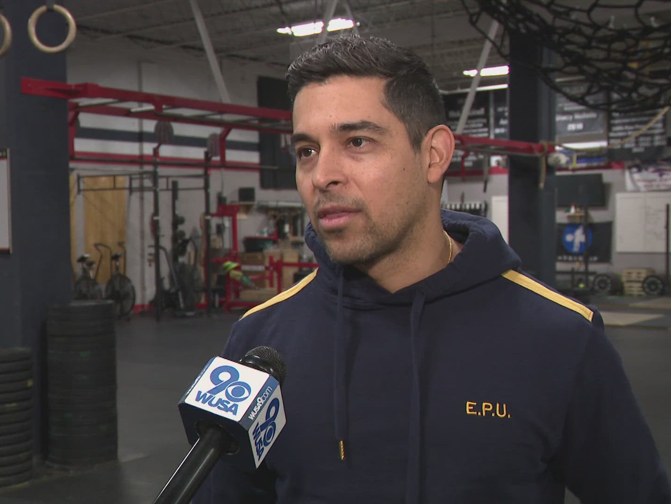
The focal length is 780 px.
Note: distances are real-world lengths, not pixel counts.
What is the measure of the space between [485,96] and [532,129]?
266 inches

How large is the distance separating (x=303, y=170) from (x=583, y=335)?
484mm

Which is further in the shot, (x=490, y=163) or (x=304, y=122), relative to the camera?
(x=490, y=163)

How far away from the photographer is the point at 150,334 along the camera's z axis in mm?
9708

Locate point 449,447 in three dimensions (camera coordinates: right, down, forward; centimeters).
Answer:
(16, 28, 112)

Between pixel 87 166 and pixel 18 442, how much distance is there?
28.5 ft

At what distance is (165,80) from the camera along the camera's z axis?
1320 centimetres

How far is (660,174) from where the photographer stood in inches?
580

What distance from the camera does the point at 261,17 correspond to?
11.5 m

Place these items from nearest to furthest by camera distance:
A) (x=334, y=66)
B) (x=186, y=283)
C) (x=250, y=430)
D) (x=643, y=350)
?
(x=250, y=430) < (x=334, y=66) < (x=643, y=350) < (x=186, y=283)

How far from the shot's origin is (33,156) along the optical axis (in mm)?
4416

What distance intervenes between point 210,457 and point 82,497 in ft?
11.4

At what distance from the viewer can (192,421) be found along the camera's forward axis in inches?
33.5

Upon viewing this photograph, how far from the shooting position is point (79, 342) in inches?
170

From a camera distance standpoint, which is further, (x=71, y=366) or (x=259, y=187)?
(x=259, y=187)

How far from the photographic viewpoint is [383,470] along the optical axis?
1.13 metres

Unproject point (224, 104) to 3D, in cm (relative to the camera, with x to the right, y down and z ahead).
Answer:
(-80, -106, 557)

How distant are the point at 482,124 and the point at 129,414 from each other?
38.4 ft

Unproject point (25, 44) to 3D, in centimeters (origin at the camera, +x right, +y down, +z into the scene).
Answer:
(-176, -118, 437)

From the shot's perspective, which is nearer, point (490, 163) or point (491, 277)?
point (491, 277)

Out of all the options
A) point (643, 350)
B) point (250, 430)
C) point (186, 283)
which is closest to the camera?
point (250, 430)

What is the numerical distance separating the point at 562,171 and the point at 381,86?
601 inches

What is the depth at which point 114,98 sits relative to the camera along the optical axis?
16.0ft
